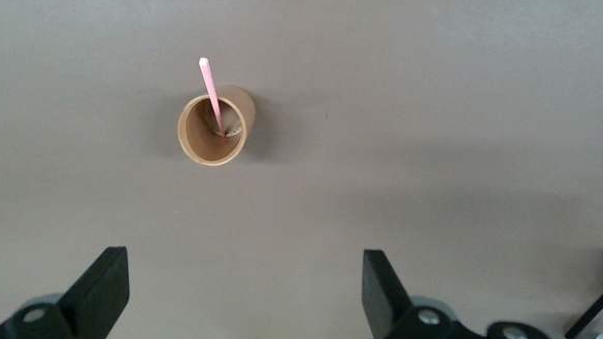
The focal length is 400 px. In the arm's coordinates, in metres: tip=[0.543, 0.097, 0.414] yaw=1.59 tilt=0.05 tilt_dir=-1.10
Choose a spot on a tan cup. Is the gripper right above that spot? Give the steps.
Tan cup: pixel (203, 143)
Spot straight below the gripper: (278, 115)
Error right in the picture ≈ -0.095 m
Error up in the picture ≈ -0.025 m
Picture right, in the arm's axes = (cos(yaw), sin(yaw)) = (cos(1.59), sin(1.59)) = (-0.019, 1.000)
Picture up, in the arm's axes = (-sin(yaw), cos(yaw)) = (-1.000, -0.019)
Move = error right × picture right + error up × picture up = -0.095 × (-0.019, 1.000) + (-0.025) × (-1.000, -0.019) = (0.027, -0.095) m
Goal = tip + move = (0.543, 0.097) + (0.027, -0.095) = (0.570, 0.002) m
Length of the move = √(0.027² + (-0.095)²) = 0.099 m
Lined up (within 0.02 m)? 0.099 ≥ 0.02, so no
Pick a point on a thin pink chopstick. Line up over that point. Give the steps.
Thin pink chopstick: pixel (205, 68)
Spot straight below the gripper: (278, 115)
Error right in the picture ≈ -0.063 m
Error up in the picture ≈ 0.073 m
Picture right, in the arm's axes = (cos(yaw), sin(yaw)) = (cos(1.59), sin(1.59)) = (-0.019, 1.000)
Picture up, in the arm's axes = (-sin(yaw), cos(yaw)) = (-1.000, -0.019)
Move = error right × picture right + error up × picture up = -0.063 × (-0.019, 1.000) + 0.073 × (-1.000, -0.019) = (-0.072, -0.064) m
Goal = tip + move = (0.543, 0.097) + (-0.072, -0.064) = (0.471, 0.033) m
Length of the move = √((-0.072)² + (-0.064)²) = 0.096 m
Already lined up (within 0.02 m)? 0.096 ≥ 0.02, so no
